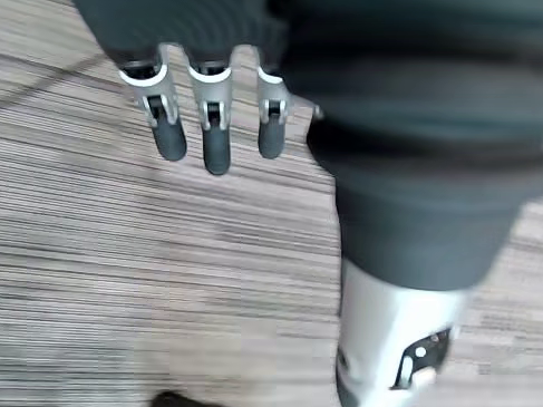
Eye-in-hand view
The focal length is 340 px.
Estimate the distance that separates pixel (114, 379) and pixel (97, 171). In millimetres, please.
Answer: 293
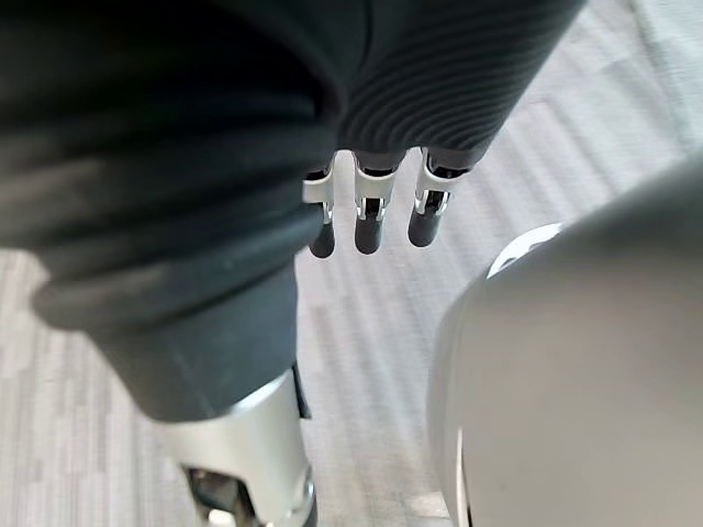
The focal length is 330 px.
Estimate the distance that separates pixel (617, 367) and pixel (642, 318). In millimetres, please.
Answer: 18
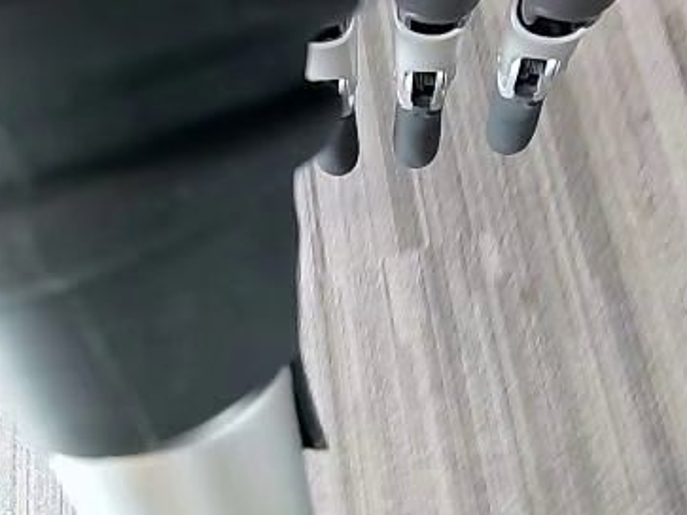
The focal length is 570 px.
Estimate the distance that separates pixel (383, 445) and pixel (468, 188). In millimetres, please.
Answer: 313
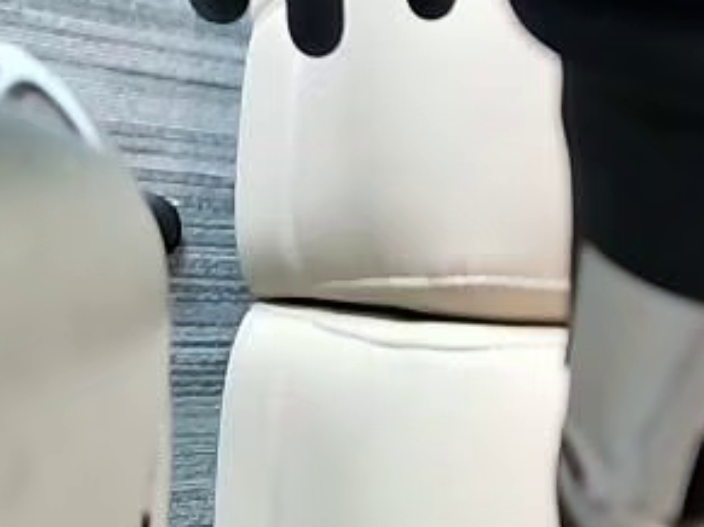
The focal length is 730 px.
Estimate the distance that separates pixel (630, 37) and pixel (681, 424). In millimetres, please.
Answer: 39
